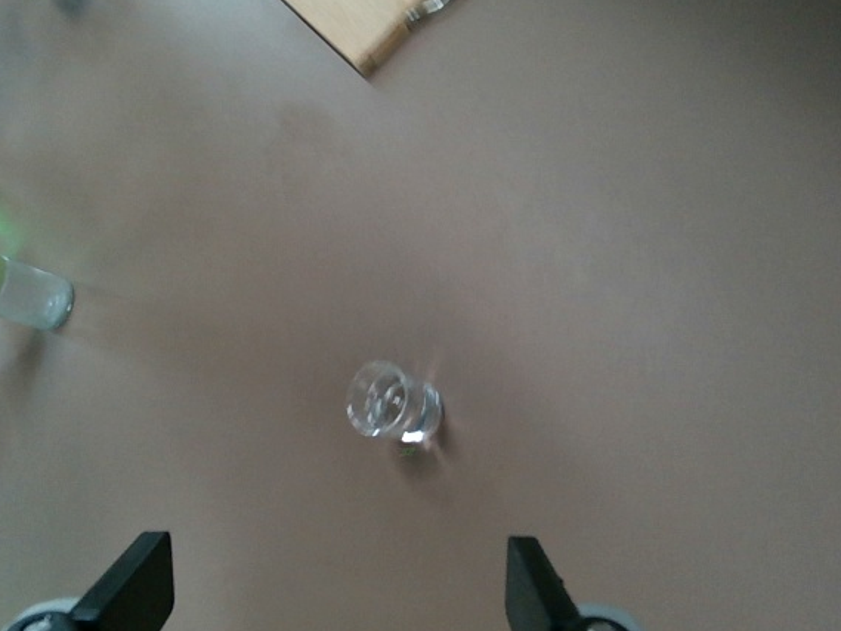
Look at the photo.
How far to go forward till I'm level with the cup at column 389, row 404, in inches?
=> About 10.3 in.
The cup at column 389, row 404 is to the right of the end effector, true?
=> Yes.
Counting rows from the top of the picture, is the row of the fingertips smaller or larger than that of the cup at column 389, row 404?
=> Larger.
